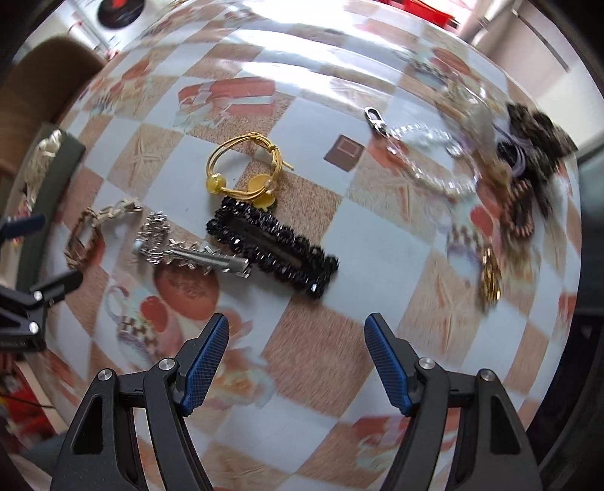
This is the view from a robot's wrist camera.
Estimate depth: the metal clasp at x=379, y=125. The metal clasp at x=379, y=125 sits about 14.1 centimetres away.
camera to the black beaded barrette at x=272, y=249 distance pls The black beaded barrette at x=272, y=249 sits about 13.0 centimetres away.
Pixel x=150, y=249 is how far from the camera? It's 13.8 centimetres away.
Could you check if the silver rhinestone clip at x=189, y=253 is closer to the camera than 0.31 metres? Yes.
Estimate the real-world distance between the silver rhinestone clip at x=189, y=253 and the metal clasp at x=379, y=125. About 15.8 centimetres, straight-line.
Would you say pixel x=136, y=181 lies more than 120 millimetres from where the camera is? Yes.
